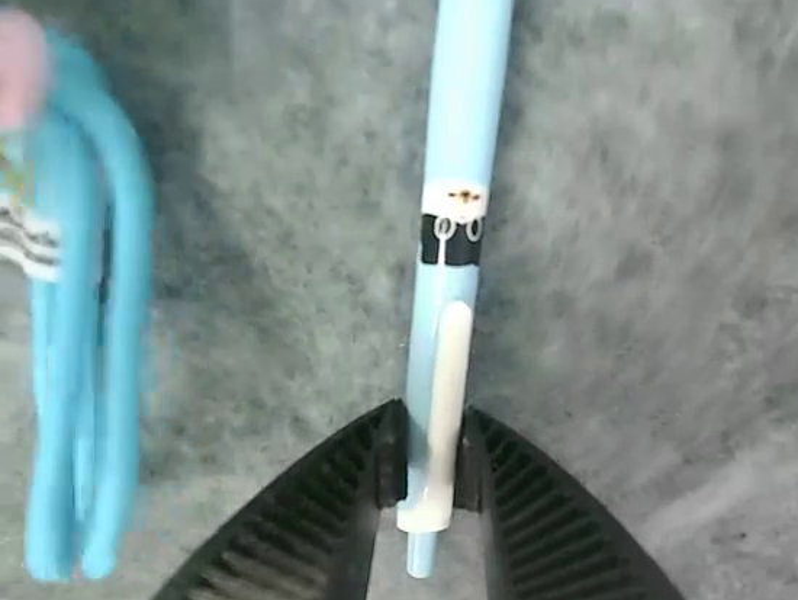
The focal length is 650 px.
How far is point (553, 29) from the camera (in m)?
0.11
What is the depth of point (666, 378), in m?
0.13
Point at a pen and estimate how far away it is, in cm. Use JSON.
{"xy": [462, 118], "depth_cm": 10.1}
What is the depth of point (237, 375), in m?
0.12
